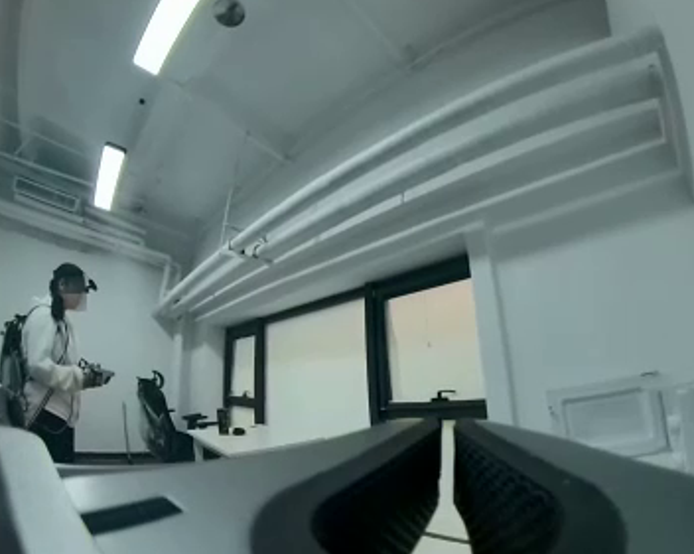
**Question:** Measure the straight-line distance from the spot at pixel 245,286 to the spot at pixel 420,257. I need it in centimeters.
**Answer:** 206.1 cm

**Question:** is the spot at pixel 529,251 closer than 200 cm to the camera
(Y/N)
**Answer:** Y

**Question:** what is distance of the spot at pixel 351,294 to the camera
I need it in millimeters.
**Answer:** 2389 mm

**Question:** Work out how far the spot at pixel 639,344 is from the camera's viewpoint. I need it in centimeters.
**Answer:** 71.0 cm

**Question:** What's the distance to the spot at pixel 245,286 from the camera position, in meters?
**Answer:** 3.164 m

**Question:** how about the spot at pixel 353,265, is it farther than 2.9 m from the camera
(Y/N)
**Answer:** N

